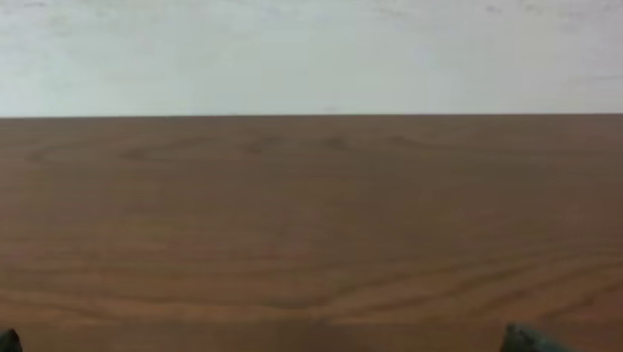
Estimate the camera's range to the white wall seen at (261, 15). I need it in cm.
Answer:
53.6 cm.
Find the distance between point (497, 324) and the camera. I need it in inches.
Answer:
12.9 in.
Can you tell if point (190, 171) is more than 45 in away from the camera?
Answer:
No.
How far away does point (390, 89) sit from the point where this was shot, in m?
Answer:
0.596 m.
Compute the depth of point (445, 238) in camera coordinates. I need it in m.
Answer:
0.404 m.
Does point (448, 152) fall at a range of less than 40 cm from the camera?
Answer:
No.
